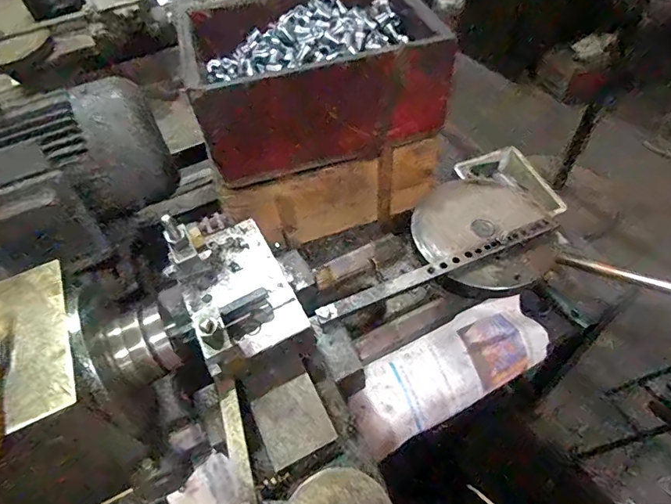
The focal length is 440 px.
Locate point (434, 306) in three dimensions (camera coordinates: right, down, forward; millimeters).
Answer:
(126, 69, 553)

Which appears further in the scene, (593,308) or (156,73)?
(156,73)

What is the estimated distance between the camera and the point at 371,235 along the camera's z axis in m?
0.793

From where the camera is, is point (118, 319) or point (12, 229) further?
point (12, 229)

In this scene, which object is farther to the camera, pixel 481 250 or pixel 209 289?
pixel 481 250

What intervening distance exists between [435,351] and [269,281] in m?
0.259

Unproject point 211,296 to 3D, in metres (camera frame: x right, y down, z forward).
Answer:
(-0.140, 0.050, 0.494)

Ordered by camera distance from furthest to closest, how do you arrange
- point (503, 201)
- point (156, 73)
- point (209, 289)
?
point (156, 73), point (503, 201), point (209, 289)

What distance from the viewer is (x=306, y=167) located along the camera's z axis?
66.1 cm

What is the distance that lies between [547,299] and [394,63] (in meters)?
0.420

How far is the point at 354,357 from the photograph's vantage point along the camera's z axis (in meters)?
0.502

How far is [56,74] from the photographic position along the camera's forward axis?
3.574 ft

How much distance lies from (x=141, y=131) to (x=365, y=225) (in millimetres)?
388

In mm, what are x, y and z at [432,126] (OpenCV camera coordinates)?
(145, -187, 649)

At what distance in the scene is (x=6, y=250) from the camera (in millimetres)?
536

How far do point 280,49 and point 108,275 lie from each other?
416 millimetres

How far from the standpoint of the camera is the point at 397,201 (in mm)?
828

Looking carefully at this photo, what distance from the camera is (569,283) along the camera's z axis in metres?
0.684

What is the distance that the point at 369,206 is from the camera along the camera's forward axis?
2.486 feet

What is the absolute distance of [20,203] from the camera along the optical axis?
21.01 inches

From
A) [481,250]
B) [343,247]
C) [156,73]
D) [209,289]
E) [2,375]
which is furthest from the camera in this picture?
[156,73]

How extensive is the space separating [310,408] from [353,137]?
380 millimetres

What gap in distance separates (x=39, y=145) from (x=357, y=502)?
0.581m
